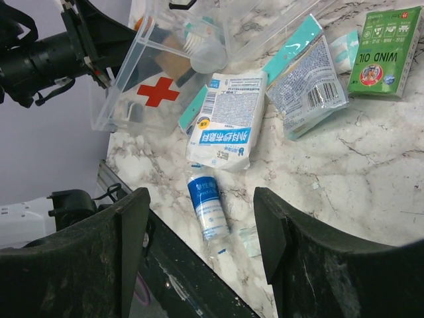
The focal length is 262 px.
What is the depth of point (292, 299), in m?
0.084
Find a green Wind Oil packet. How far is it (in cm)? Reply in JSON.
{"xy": [386, 41], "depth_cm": 17.6}
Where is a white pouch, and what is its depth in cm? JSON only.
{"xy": [228, 119], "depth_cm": 29.5}
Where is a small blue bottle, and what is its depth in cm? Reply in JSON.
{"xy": [208, 207], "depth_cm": 30.9}
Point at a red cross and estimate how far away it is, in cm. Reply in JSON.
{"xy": [158, 91], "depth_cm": 35.9}
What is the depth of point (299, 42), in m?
0.240
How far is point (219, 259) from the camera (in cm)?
32.6
